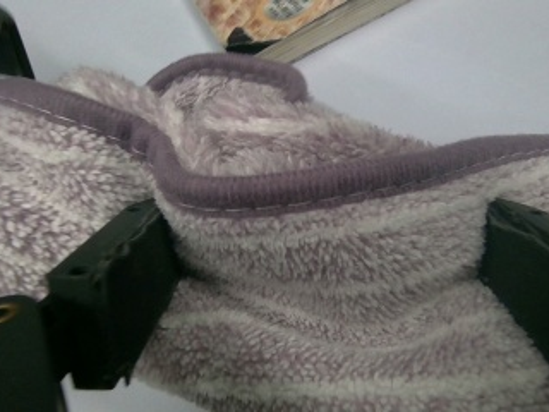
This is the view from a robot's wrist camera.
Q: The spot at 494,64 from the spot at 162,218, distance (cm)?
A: 13.5 centimetres.
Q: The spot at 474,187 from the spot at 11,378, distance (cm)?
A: 9.2 centimetres.
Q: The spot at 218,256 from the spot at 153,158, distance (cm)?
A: 2.8 centimetres.
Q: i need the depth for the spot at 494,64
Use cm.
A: 13.9 centimetres.
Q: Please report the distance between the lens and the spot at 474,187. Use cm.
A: 8.4 centimetres.
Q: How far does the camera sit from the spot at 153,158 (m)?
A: 0.091 metres.
